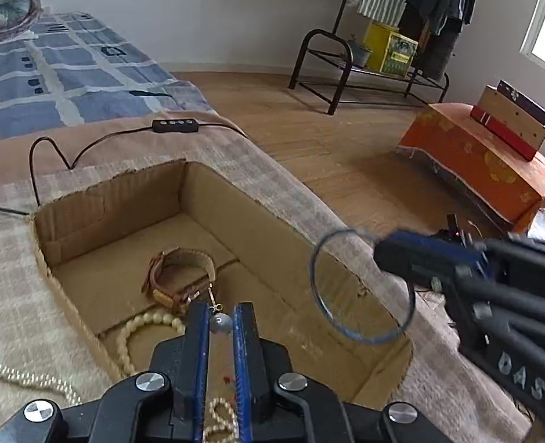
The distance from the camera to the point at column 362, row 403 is 8.7 inches.
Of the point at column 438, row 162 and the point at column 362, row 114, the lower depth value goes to the point at column 438, row 162.
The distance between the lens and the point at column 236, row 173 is 17.3 inches.
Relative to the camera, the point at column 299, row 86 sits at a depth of 76.3 inches.
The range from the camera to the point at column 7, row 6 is 24.1 inches.
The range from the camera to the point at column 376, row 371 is 10.3 inches.
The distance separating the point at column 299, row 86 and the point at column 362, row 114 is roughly 15.3 inches.
